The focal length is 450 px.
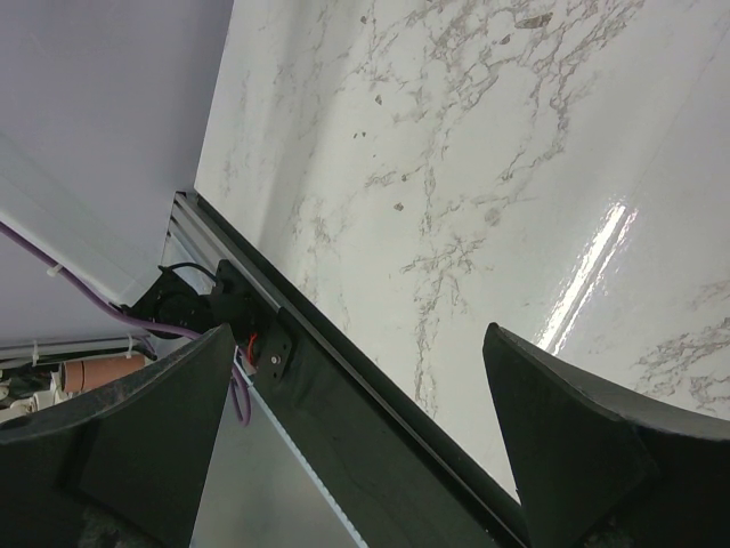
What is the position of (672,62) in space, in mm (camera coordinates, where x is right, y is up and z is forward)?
(172, 118, 245)

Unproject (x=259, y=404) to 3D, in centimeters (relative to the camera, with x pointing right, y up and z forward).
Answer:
(-12.9, -16.2, 55.5)

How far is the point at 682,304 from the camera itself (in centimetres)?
24.1

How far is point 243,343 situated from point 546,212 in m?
0.384

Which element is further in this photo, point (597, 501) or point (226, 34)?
point (226, 34)

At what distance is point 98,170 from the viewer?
66.5cm

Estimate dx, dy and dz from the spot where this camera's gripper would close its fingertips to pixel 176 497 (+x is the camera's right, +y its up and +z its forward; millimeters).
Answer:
(-42, -31, -46)

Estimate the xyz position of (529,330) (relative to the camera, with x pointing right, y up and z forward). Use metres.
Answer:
(0.114, -0.038, 0.305)

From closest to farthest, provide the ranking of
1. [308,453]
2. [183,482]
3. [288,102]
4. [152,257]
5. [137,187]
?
1. [183,482]
2. [308,453]
3. [288,102]
4. [137,187]
5. [152,257]

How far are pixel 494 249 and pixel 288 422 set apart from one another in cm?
31.6

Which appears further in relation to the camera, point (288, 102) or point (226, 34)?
point (226, 34)

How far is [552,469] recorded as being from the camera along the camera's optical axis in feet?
0.320

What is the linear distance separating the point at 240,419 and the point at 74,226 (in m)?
0.314

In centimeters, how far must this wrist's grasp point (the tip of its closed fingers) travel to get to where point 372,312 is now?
26.6

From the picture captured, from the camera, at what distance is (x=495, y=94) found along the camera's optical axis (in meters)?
0.323

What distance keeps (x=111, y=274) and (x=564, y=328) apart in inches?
15.56

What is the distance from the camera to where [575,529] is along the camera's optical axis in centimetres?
8.8

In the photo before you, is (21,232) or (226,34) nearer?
(21,232)

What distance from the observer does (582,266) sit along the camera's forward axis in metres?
0.280

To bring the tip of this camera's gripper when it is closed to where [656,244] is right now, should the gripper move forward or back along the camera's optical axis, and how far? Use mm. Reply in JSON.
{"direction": "forward", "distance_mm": 102}

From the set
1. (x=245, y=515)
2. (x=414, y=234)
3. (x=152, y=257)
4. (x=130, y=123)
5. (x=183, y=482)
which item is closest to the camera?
(x=183, y=482)

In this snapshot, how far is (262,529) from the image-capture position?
54.9 cm

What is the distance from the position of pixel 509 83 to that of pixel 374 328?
0.229 m

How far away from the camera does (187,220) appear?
28.08 inches

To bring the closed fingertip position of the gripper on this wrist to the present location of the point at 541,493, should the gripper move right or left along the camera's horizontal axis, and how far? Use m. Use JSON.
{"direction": "right", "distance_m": 0.044}

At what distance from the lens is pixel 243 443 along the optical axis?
0.583 meters

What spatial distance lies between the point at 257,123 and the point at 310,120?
0.115m
